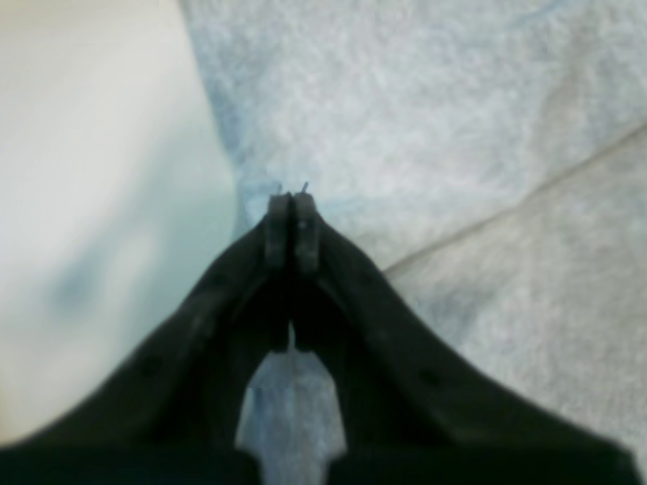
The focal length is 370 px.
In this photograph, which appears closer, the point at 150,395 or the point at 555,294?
the point at 150,395

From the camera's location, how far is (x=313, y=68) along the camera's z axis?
5.57 inches

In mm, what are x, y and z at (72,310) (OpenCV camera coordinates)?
(-116, 32, 160)

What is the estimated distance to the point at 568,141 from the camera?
147 mm

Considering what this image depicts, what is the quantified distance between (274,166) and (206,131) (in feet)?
0.121

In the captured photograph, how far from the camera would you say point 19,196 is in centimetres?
15.5

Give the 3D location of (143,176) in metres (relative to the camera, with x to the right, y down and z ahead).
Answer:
(-0.079, -0.029, 0.155)

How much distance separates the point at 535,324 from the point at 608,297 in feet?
0.099

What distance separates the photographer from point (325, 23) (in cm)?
14.2

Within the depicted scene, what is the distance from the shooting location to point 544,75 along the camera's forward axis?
0.479ft

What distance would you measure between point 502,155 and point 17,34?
0.675ft

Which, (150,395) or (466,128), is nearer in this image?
(150,395)

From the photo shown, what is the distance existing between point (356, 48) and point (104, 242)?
13.5 centimetres

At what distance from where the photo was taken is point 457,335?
0.147m

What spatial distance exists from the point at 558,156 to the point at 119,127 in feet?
0.590

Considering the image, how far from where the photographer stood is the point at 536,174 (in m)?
0.146

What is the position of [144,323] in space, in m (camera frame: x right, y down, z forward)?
(-0.080, 0.036, 0.158)

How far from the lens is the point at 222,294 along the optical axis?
77mm

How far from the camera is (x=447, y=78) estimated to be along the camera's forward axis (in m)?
0.146

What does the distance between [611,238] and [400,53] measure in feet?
0.359
